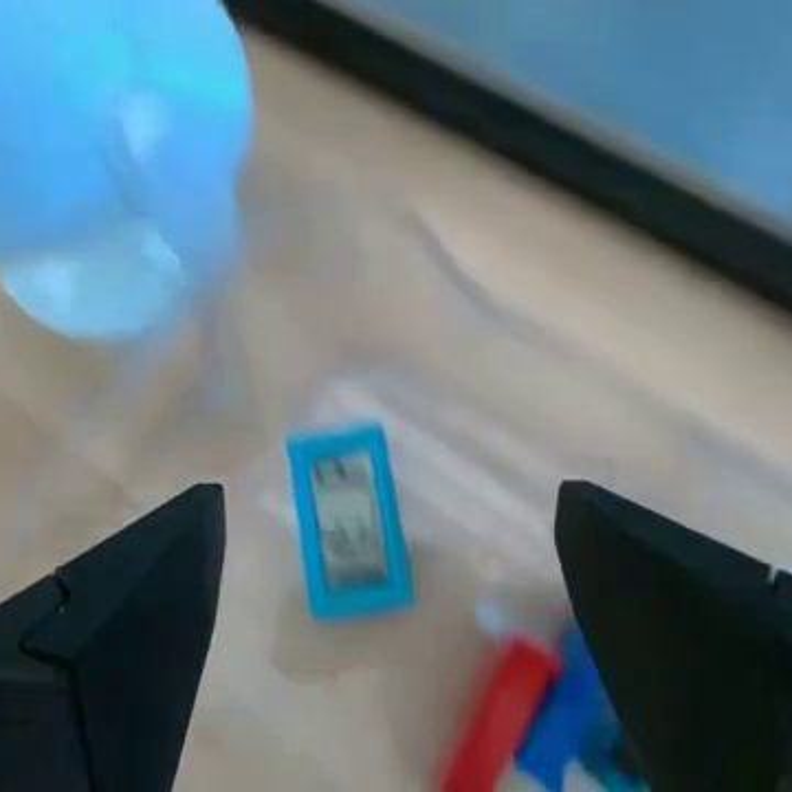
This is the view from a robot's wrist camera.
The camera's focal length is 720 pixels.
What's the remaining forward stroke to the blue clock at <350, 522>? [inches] It's 4.8 in.
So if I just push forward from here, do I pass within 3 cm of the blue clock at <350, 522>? no
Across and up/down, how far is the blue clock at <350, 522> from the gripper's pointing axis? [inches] The gripper should go 0.2 in left and 2.9 in down.
